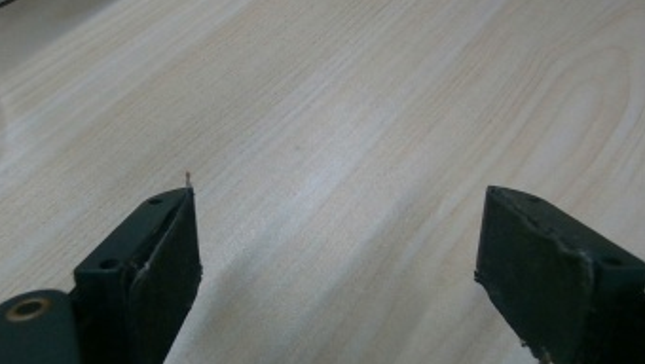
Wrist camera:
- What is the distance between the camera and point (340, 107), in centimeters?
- It's 15.0 cm away.
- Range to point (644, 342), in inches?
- About 2.5 in from the camera.
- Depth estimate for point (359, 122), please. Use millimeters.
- Somewhere near 147 mm.
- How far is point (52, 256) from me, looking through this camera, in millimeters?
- It's 120 mm away.
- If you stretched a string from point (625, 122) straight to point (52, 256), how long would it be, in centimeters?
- About 19.8 cm apart.
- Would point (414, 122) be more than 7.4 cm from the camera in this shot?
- Yep.
